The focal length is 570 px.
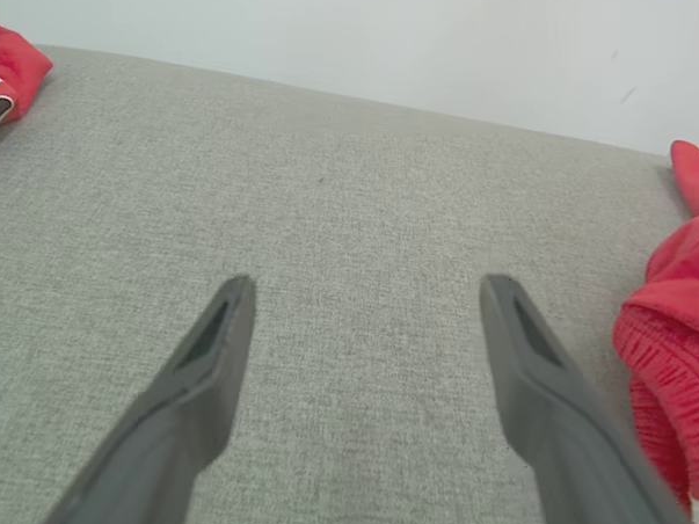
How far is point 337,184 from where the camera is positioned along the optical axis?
0.901ft

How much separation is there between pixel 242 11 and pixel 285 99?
21.6 cm

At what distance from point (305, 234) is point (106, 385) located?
0.101 metres

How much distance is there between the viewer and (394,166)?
0.995 feet

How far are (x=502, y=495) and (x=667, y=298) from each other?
0.077m

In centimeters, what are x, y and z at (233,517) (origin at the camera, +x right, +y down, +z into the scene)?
(-3.0, 6.7, 14.4)

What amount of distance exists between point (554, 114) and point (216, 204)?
0.447m

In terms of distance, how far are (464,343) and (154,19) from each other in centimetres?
48.4

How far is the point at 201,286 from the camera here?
0.204 meters

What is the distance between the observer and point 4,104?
26.4 centimetres

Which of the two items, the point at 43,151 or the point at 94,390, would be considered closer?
the point at 94,390

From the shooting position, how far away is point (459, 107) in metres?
0.574

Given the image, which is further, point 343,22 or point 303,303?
point 343,22

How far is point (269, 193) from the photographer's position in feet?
0.852

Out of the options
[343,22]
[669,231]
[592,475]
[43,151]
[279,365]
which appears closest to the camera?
[592,475]

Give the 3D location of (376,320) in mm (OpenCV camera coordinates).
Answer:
(10, 21, 204)

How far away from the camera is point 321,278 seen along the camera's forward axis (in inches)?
8.51

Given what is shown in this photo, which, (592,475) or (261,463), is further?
(261,463)

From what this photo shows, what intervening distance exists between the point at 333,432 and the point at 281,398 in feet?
0.065

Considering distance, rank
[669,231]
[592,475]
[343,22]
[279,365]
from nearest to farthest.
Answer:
[592,475] → [279,365] → [669,231] → [343,22]

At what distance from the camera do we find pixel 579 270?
0.814 ft

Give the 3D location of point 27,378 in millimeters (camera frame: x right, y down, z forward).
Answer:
(-96, 35, 165)

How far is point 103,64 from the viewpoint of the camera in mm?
378
